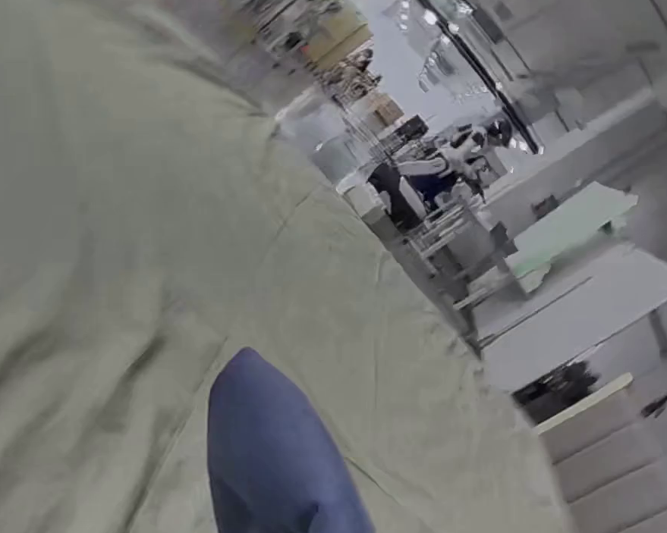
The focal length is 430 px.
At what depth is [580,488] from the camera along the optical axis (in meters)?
0.997

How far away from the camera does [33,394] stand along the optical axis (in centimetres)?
20.7

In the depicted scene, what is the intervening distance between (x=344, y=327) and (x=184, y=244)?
27.3 centimetres

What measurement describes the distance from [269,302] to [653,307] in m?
2.942

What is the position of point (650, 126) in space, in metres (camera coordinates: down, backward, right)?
(-2.324, -5.130, 4.547)

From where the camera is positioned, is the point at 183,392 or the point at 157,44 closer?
the point at 183,392

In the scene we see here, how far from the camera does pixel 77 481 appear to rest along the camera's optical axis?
7.57 inches

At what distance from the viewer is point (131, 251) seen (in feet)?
1.183

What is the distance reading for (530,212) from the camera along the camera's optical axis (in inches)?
227.53

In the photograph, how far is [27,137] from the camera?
1.090ft

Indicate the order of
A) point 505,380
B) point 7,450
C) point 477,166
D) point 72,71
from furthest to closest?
point 477,166 → point 505,380 → point 72,71 → point 7,450

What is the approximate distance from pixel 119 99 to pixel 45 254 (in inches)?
13.04

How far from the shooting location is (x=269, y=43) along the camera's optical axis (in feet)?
18.479

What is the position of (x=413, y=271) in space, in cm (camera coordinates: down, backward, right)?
(3.6, -382.4, 70.7)

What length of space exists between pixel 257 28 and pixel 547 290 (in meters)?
5.097

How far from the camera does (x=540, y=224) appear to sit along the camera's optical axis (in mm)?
4467

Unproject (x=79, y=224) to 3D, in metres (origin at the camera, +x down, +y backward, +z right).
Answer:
(-0.044, -0.327, -0.212)

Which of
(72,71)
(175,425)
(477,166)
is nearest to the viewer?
(175,425)

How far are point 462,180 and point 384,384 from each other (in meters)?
4.042

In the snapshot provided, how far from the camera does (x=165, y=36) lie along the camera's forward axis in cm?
86.8

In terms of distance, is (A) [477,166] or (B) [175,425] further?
(A) [477,166]

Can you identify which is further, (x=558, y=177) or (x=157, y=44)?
(x=558, y=177)

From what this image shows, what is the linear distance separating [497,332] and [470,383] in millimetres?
3026
